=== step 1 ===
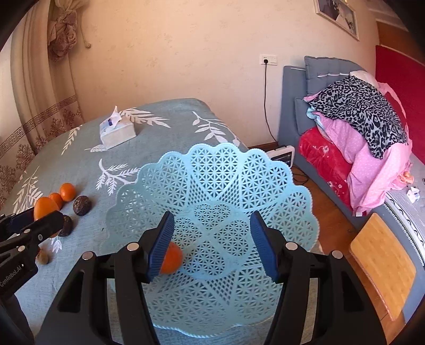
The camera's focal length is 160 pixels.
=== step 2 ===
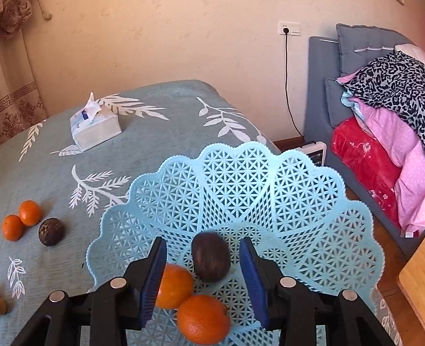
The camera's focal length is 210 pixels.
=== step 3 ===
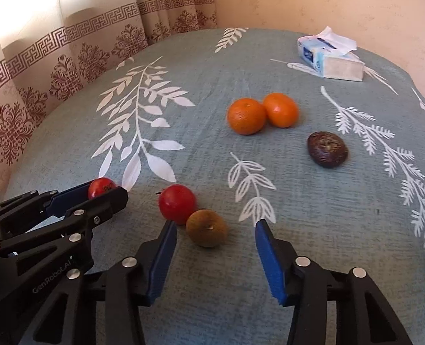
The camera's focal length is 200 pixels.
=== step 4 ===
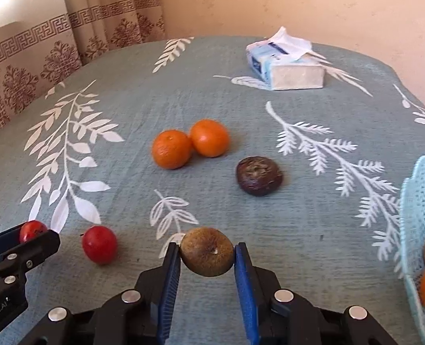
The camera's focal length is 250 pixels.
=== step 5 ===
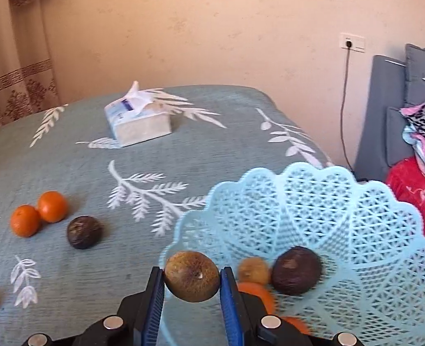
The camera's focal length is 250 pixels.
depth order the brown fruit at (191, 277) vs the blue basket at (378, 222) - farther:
The blue basket.
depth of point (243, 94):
55.6 cm.
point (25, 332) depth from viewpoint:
13.8 cm.
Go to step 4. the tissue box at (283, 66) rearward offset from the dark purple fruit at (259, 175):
12.7 cm.
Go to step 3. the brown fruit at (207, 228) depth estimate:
12.1 cm.
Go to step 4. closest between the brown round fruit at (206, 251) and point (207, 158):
The brown round fruit at (206, 251).
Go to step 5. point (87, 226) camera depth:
22.4 cm.
